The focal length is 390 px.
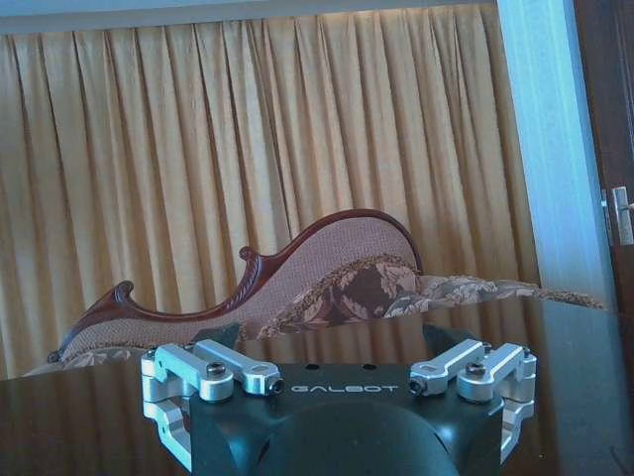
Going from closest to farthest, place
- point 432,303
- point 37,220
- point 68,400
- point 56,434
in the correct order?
point 56,434, point 68,400, point 432,303, point 37,220

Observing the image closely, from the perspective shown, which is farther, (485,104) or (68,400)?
(485,104)

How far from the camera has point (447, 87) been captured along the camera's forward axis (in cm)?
250.6

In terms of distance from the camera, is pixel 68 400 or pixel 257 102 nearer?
pixel 68 400

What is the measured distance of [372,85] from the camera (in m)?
2.460

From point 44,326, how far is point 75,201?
730 millimetres

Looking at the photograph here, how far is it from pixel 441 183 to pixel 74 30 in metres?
2.370

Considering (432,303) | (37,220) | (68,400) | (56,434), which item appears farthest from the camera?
(37,220)

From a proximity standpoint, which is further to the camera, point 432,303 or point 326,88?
point 326,88

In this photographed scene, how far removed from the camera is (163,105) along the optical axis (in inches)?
89.56

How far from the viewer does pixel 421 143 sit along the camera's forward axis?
2.476m

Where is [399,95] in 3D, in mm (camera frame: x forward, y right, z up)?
(2476, 556, 924)

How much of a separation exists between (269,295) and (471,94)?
1.896 meters

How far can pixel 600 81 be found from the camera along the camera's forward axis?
1571 mm

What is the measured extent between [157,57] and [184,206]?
90.5 cm

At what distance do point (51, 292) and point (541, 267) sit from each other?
8.910 ft

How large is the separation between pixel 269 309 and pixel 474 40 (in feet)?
7.301

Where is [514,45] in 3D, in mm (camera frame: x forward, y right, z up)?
(2028, 1063, 1027)

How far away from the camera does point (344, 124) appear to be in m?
2.429

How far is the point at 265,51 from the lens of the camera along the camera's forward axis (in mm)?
2375

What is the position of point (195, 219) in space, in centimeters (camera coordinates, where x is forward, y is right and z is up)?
(227.7, -68.7, 12.0)

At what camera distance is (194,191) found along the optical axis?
228.0 cm

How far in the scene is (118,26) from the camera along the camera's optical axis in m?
2.234
